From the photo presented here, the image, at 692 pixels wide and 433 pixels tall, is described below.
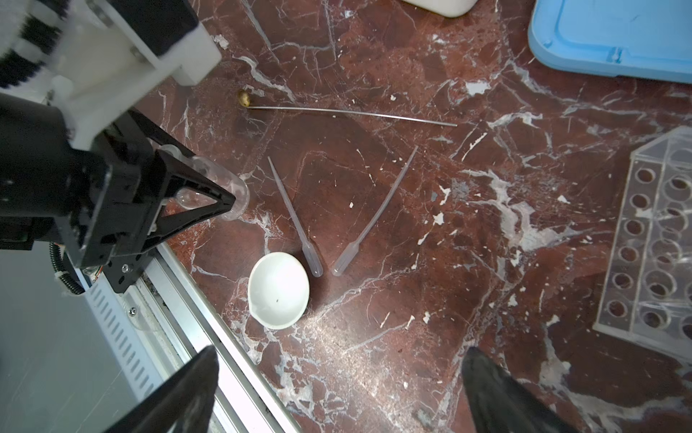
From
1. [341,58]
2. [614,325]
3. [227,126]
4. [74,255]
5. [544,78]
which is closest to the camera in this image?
[74,255]

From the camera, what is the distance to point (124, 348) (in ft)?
0.96

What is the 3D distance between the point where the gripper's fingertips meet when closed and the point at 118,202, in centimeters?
13.3

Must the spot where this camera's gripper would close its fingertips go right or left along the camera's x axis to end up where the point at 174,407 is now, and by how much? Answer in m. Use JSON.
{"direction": "left", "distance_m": 0.045}

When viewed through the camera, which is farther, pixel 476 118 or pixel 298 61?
pixel 298 61

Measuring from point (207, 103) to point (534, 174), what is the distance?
382mm

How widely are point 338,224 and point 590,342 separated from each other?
21.3cm

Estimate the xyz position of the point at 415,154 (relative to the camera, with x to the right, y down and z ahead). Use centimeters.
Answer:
(7.6, -5.8, 23.9)

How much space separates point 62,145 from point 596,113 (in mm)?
364

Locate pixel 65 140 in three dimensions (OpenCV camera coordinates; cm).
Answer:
(-13.7, -3.7, 12.2)

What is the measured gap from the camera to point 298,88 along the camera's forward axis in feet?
0.96

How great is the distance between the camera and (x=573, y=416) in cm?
17.3

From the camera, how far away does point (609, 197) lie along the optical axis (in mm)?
189

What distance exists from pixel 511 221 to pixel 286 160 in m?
0.23

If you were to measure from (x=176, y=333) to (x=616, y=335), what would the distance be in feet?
1.31

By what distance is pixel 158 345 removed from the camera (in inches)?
11.01

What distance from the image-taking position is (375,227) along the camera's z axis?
237 millimetres

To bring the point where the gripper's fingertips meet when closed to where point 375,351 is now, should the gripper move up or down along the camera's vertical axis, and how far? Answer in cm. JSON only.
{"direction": "down", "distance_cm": 6.1}

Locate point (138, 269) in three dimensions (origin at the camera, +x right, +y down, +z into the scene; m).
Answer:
(-0.246, 0.059, 0.302)

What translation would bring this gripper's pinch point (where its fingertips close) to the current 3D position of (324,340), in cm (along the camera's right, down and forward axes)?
(-1.1, 5.9, 13.8)

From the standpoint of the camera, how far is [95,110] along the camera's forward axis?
12.2 centimetres

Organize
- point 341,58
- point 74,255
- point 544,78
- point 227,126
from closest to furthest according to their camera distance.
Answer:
point 74,255, point 544,78, point 341,58, point 227,126

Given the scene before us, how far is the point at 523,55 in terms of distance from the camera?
22.6cm

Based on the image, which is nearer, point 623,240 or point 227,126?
point 623,240

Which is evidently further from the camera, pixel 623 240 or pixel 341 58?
pixel 341 58

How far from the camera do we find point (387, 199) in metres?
0.23

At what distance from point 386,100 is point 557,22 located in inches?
6.19
